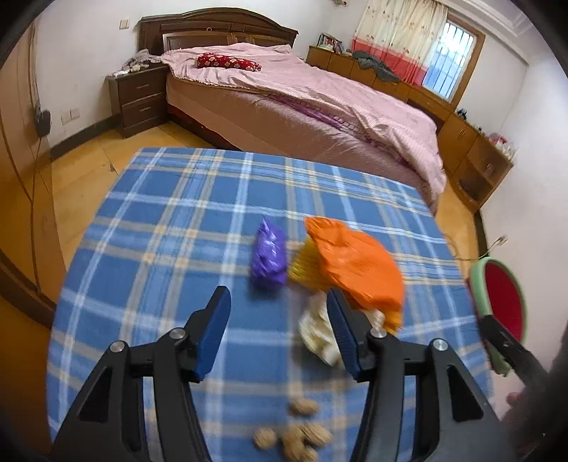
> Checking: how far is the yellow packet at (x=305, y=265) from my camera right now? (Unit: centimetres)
22 cm
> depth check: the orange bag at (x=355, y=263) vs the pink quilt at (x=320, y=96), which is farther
the pink quilt
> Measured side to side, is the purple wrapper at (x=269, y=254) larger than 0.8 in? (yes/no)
yes
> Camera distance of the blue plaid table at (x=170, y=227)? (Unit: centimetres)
22 cm
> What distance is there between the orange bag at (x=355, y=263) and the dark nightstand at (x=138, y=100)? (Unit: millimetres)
1751 mm
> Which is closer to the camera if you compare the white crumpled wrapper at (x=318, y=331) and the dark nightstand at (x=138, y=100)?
the white crumpled wrapper
